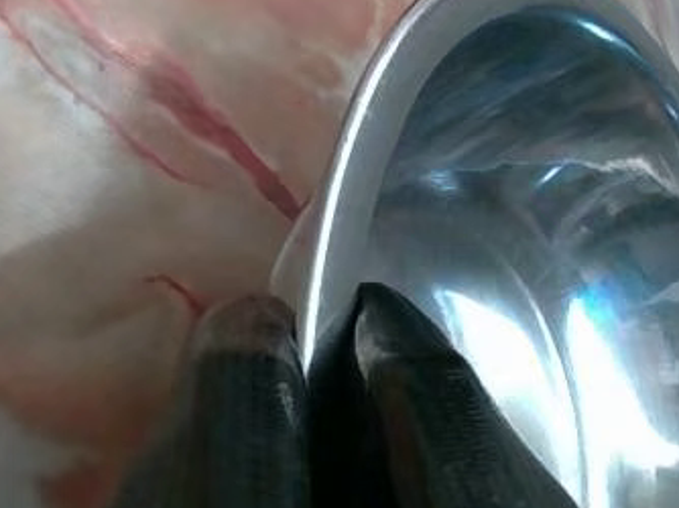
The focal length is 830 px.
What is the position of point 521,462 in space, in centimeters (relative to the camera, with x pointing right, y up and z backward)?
(1.5, -1.7, -6.9)

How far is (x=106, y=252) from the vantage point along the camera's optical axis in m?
0.15

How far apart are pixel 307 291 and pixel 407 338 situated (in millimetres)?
11

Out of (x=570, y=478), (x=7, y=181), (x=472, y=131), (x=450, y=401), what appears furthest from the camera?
(x=570, y=478)

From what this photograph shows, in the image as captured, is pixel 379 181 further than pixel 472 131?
No

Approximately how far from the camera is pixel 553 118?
17.0 cm

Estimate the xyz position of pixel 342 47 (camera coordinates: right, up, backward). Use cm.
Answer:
(0.0, 5.7, -23.1)

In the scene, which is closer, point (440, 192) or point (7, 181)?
point (7, 181)

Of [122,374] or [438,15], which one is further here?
[122,374]

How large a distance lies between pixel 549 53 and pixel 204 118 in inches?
2.85

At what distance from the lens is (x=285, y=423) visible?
0.07 m

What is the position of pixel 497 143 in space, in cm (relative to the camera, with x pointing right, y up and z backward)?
(3.1, 2.2, -17.0)

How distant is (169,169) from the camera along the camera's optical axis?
166 millimetres

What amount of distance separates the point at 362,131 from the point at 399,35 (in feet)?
0.05

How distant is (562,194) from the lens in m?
0.19

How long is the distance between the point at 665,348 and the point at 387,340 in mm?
143

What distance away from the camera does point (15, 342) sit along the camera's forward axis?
0.13 meters

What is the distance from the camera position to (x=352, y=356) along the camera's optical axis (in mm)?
81

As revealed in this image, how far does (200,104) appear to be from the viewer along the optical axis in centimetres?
17.9

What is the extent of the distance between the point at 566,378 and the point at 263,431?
14.7 cm

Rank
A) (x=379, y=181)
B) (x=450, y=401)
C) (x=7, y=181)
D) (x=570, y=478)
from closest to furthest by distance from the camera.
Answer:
(x=450, y=401) → (x=379, y=181) → (x=7, y=181) → (x=570, y=478)

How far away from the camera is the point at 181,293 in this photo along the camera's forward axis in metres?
0.16

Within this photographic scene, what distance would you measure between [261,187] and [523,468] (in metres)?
0.13
